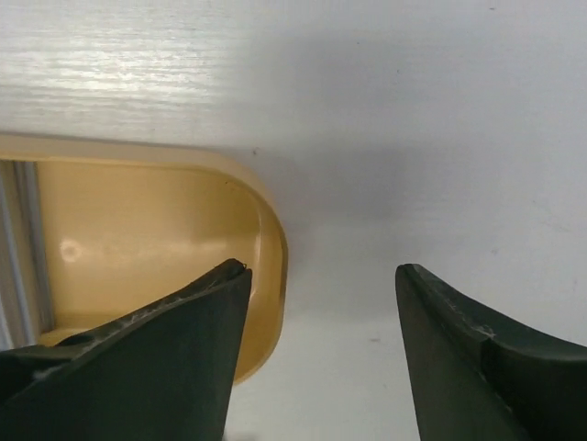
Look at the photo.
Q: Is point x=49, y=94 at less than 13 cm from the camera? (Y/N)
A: N.
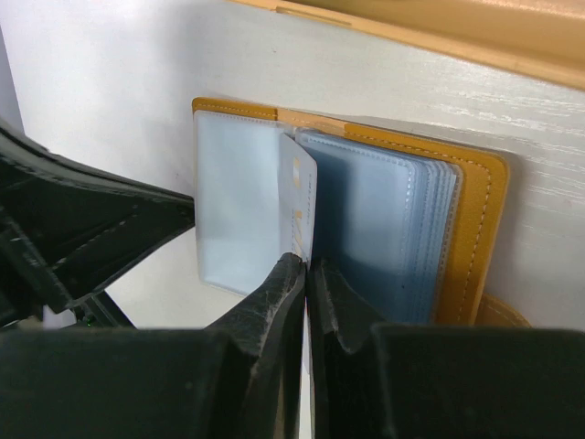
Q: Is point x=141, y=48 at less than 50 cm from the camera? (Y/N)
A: Y.
